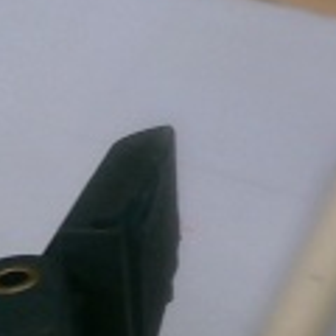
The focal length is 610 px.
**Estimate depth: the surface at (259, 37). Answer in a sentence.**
The depth is 14 inches.

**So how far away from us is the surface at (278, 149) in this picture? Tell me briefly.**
Depth: 11 inches.

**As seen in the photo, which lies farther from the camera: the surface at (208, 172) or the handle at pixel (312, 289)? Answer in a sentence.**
I think the surface at (208, 172).

